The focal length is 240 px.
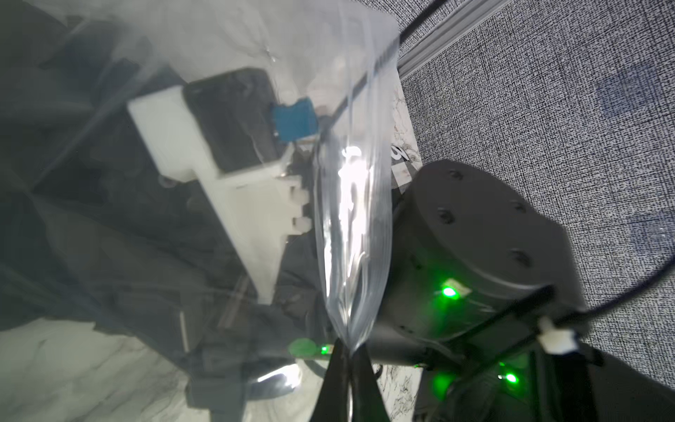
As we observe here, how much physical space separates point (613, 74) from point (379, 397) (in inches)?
24.64

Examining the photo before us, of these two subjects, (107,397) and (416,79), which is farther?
(416,79)

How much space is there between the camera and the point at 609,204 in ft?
1.40

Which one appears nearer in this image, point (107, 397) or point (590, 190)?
point (107, 397)

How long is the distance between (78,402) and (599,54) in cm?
75.1

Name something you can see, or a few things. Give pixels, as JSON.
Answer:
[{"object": "vacuum bag", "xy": [346, 227]}]

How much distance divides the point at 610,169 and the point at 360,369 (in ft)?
1.96

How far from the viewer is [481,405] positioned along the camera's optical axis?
10.9 centimetres

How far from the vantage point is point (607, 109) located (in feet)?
1.35

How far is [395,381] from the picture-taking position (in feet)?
1.11

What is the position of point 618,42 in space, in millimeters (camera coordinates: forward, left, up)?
(395, -459, 273)

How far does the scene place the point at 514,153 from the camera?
0.51 meters

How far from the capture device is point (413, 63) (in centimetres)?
59.9

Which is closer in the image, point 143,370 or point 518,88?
point 143,370

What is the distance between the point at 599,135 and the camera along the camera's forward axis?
1.388 ft

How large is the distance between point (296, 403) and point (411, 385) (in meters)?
0.22

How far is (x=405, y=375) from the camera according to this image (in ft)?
1.18

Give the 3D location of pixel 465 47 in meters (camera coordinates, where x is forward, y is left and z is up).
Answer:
(0.536, -0.275, 0.357)
